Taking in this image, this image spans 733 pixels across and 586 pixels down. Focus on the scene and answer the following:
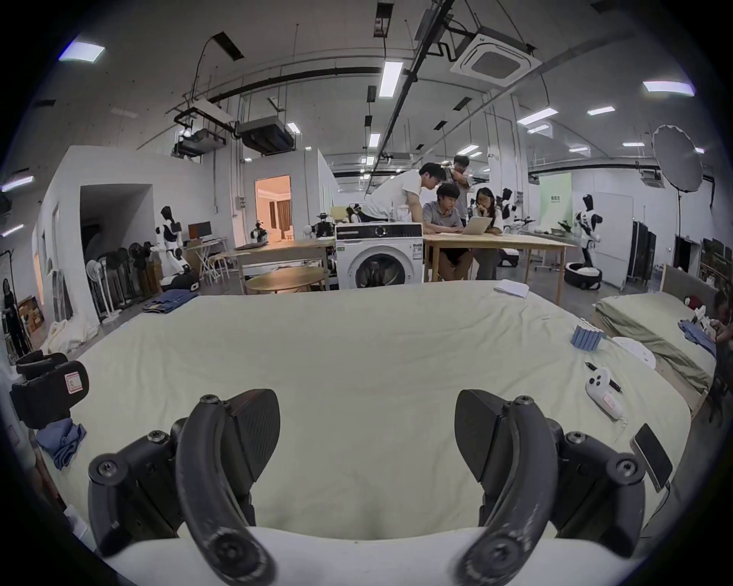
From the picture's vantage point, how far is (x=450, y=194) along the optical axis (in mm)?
1937

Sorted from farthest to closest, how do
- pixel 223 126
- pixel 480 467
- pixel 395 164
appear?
pixel 395 164 → pixel 223 126 → pixel 480 467

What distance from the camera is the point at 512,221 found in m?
3.386

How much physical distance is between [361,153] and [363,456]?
31.047 ft

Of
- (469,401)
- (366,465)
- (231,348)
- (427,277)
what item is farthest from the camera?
(427,277)

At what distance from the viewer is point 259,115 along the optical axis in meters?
4.712

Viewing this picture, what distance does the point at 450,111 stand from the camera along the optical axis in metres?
5.852

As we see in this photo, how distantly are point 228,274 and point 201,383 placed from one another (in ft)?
13.609

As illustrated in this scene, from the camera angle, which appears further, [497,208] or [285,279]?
[497,208]

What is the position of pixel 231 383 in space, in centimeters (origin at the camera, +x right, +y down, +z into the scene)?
(-28.8, 19.2, 38.1)

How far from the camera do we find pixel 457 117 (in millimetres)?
6094

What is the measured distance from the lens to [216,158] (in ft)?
14.172

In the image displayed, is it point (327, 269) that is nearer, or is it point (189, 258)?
point (327, 269)

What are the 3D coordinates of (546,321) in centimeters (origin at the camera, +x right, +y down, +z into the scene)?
(60.5, 9.4, 56.2)

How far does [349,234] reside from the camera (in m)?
1.357

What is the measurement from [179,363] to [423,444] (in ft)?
1.971

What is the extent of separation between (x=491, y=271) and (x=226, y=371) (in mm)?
2417

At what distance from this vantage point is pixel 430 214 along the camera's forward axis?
208.9 cm

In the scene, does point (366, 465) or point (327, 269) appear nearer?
point (366, 465)

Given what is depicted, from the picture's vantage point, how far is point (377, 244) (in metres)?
1.382

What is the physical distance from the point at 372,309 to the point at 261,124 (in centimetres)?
543.3

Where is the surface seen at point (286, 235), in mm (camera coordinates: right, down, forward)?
(-2497, -1789, 6355)

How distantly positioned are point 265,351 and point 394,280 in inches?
46.56
